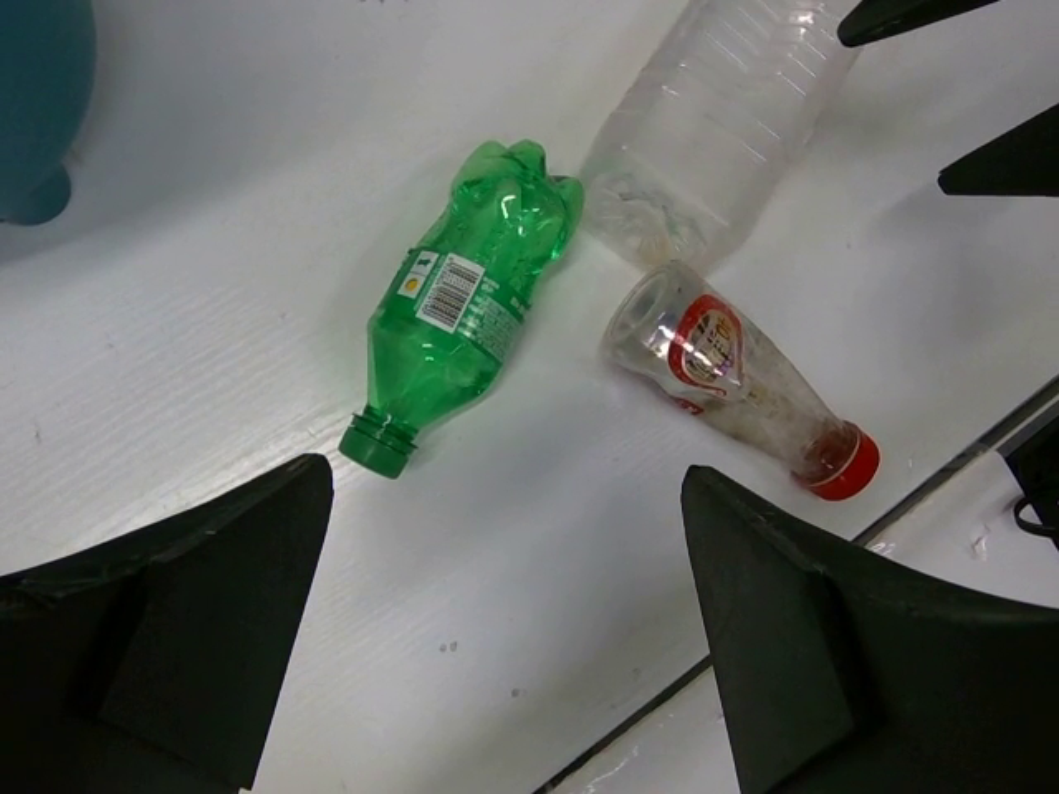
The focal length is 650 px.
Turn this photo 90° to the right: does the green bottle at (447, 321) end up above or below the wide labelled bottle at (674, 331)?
Above.
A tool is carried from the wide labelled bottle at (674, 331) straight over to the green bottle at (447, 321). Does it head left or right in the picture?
Left.
